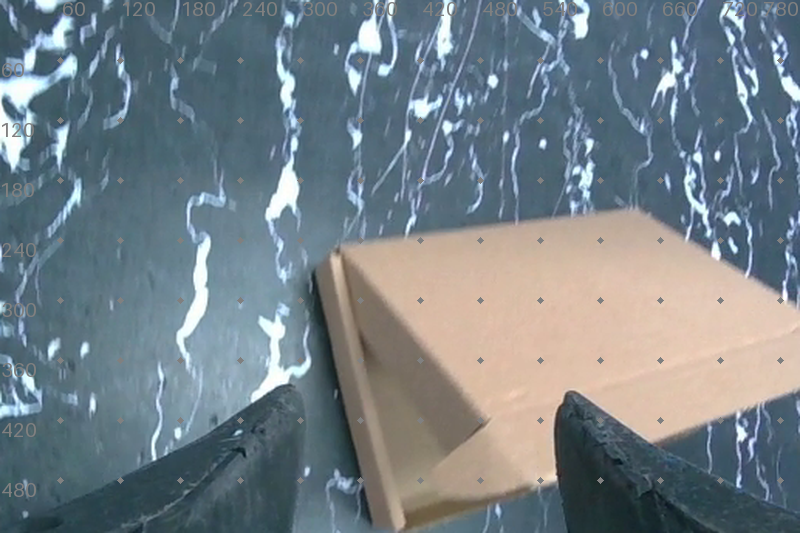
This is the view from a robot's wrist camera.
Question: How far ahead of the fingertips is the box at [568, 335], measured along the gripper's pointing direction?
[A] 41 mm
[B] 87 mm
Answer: B

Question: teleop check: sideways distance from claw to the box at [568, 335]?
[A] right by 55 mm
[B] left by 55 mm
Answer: A

